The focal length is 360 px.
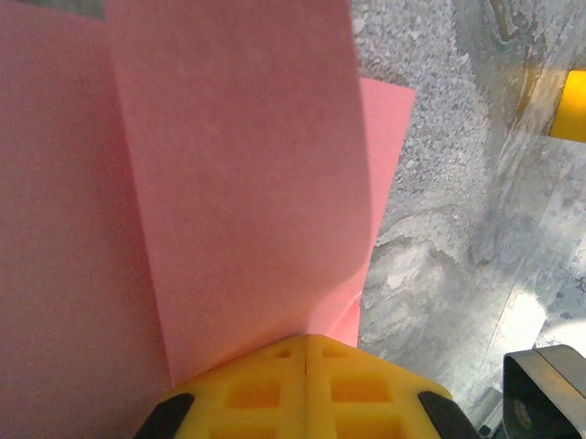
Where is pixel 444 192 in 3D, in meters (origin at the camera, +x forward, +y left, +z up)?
(0.120, -0.049, 0.009)

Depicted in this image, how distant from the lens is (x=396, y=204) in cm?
10.1

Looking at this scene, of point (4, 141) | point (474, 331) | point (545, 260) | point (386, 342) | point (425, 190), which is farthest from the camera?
point (545, 260)

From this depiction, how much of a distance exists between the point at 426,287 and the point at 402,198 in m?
0.05

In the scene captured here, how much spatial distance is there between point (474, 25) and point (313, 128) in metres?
0.06

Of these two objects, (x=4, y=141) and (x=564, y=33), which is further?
(x=564, y=33)

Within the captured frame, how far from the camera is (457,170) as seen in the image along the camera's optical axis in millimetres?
121

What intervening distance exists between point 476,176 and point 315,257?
88 millimetres

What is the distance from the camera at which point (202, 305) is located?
6.4cm

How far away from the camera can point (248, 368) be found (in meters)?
0.07

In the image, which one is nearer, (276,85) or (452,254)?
(276,85)

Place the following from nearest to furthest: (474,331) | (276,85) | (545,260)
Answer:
(276,85)
(474,331)
(545,260)

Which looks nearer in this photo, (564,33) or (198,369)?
(198,369)

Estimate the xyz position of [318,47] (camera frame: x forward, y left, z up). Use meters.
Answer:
(0.062, -0.004, 0.030)

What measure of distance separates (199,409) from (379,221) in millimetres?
63

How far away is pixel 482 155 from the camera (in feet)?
0.43

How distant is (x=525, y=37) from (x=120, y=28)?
5.19 inches

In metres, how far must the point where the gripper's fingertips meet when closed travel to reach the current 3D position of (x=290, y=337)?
0.009

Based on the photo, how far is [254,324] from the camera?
2.93 inches

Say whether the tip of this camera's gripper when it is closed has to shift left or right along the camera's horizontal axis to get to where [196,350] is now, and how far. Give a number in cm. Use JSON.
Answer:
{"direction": "left", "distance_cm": 2.0}

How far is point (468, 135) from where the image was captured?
0.12 metres

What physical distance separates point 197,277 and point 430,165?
0.254 ft

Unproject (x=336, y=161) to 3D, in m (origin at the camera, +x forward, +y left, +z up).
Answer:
(0.074, -0.008, 0.012)

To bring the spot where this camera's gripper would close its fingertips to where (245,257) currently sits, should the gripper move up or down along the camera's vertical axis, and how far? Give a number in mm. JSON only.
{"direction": "up", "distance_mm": 28}

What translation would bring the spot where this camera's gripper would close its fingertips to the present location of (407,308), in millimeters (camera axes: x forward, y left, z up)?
(42, -40, 2)

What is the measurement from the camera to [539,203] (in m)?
0.22

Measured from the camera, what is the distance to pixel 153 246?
54 mm
